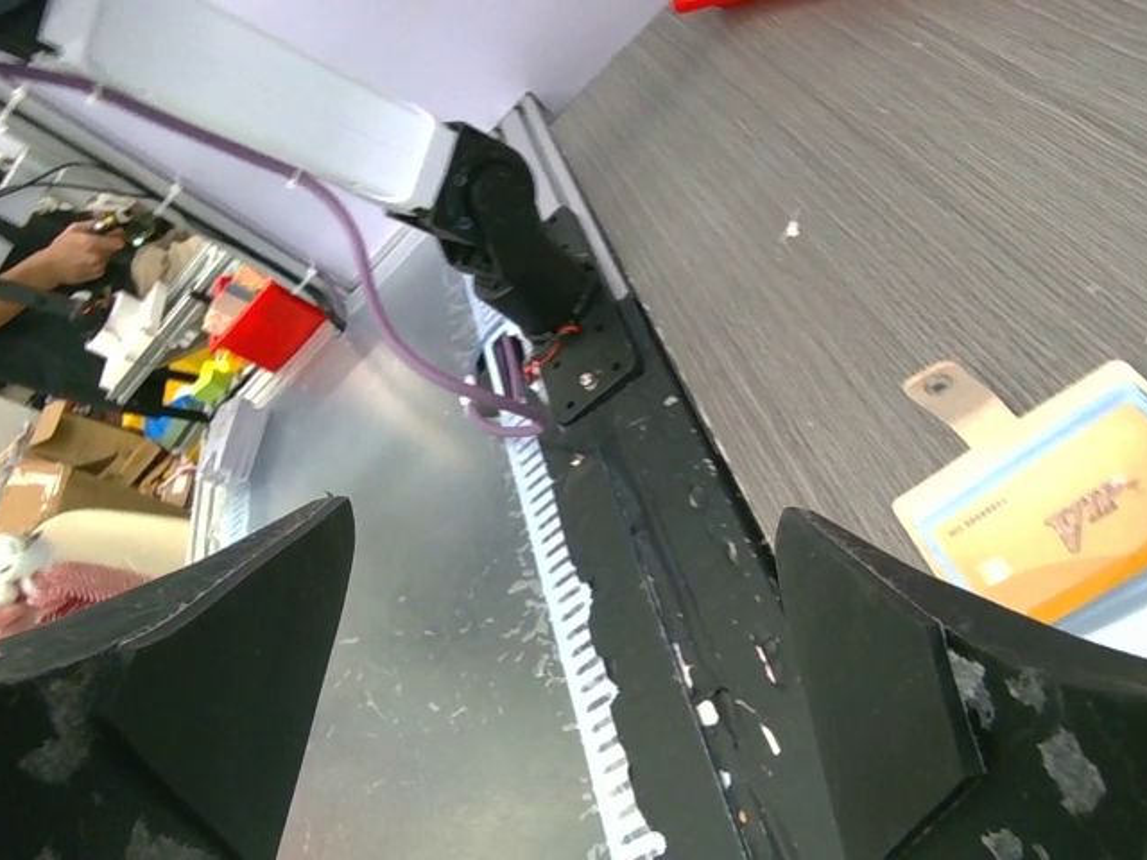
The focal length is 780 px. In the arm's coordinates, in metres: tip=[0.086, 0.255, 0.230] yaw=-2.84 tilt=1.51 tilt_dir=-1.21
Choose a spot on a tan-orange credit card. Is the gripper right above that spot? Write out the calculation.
Tan-orange credit card: at (1113, 500)
Spot straight below the gripper: (956, 732)
Error right in the picture ≈ 0.077 m
Error up in the picture ≈ 0.065 m
Picture right, in the arm's axes = (cos(yaw), sin(yaw)) = (cos(-2.84), sin(-2.84)) = (-0.955, -0.297)
Picture up, in the arm's axes = (-sin(yaw), cos(yaw)) = (0.297, -0.955)
Move = error right × picture right + error up × picture up = 0.077 × (-0.955, -0.297) + 0.065 × (0.297, -0.955) = (-0.054, -0.085) m
New position = tip + move = (0.086, 0.255) + (-0.054, -0.085) = (0.032, 0.170) m
Length of the move = √((-0.054)² + (-0.085)²) = 0.101 m
Lined up (within 0.02 m)? 0.101 ≥ 0.02, so no
